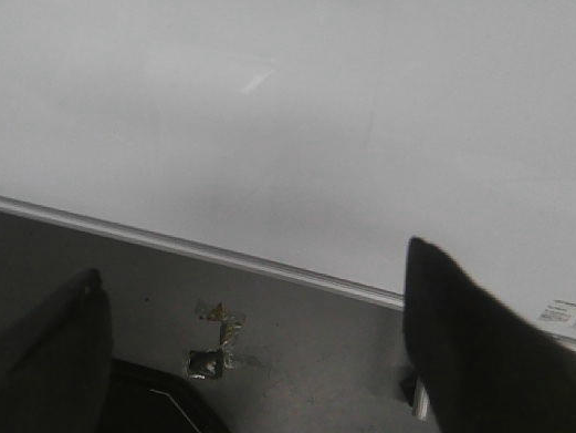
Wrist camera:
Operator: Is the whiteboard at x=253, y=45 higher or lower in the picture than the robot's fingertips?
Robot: Higher.
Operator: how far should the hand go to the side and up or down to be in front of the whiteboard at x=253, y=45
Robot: 0.2 cm to the left and 2.3 cm up.
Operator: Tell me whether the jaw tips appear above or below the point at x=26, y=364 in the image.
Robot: Above.
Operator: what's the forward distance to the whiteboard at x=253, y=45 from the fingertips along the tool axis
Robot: ~19.5 cm.
